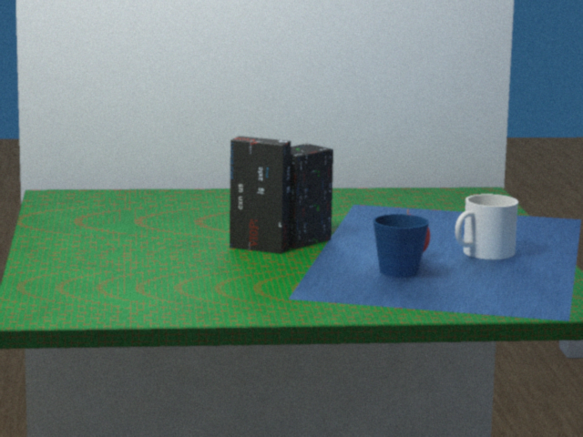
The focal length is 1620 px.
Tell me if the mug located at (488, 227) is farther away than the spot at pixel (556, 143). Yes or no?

No

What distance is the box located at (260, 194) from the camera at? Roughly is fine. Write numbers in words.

Nine feet

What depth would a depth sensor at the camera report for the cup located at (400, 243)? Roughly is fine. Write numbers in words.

Eight feet

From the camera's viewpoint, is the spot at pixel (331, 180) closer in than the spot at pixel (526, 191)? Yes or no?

Yes

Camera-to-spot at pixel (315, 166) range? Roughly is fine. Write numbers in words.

Nine feet

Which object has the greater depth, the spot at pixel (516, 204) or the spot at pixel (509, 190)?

The spot at pixel (509, 190)

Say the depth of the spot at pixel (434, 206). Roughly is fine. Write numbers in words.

Ten feet

